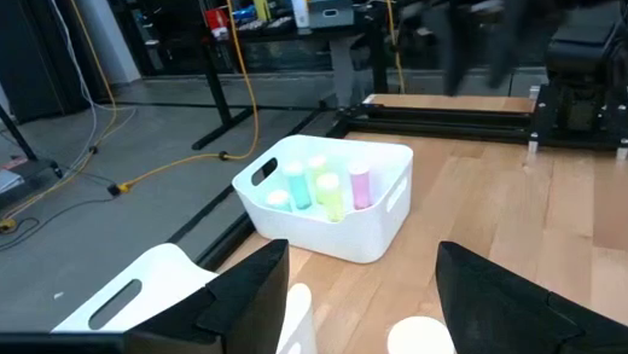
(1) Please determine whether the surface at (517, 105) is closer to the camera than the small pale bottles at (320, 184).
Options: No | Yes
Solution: No
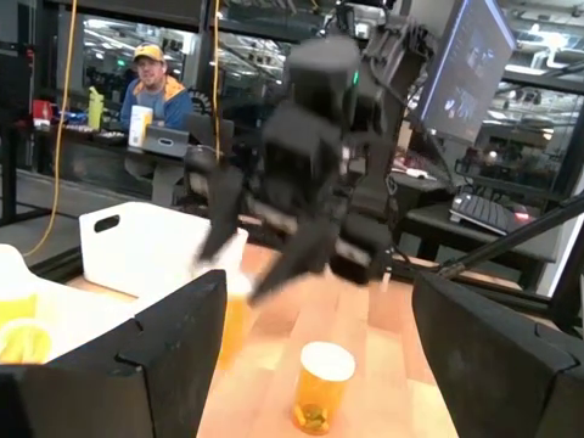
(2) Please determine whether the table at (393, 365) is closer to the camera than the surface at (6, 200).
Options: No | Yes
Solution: Yes
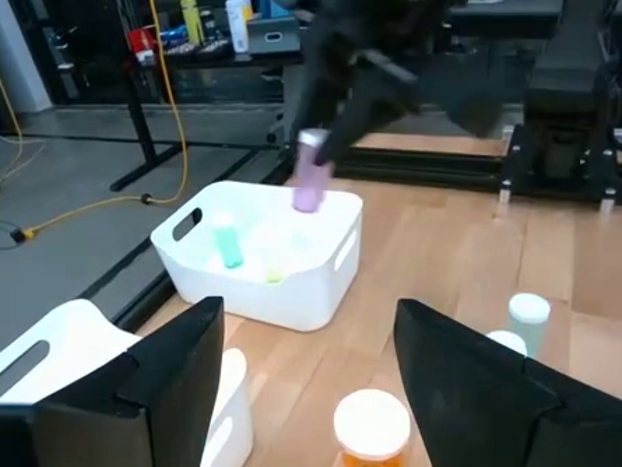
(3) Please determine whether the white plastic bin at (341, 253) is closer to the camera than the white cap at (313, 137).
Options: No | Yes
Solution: No
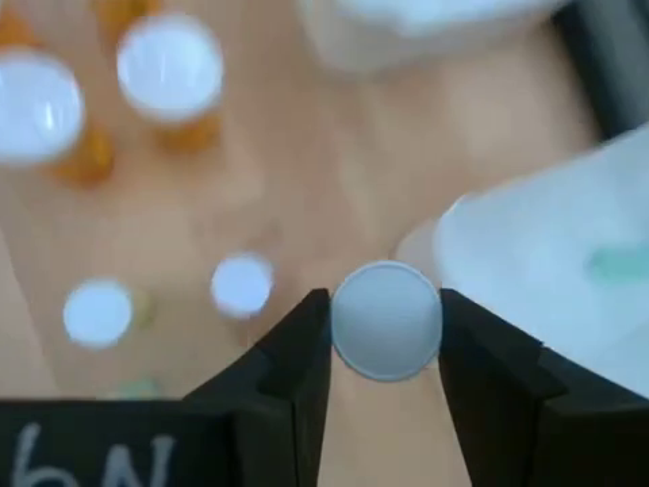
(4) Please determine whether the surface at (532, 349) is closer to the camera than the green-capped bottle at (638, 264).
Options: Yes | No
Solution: Yes
